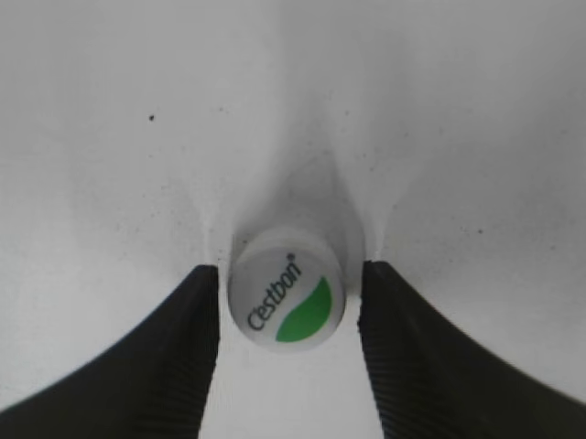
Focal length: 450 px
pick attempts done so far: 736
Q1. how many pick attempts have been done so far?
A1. 736 attempts

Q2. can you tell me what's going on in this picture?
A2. a round white cap with a green patch and the word cestbon on it sits on a pale, speckled surface. two dark gripper fingers reach in from the bottom, one on either side of it.

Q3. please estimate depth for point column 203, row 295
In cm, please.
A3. The z-distance from the camera to point column 203, row 295 is 10.1 centimeters.

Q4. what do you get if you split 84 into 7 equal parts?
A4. each part comes out to 12.

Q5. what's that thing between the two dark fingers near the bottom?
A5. it's a white bottle cap with a green patch and cestbon printed on it.

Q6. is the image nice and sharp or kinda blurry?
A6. a bit soft and blurry

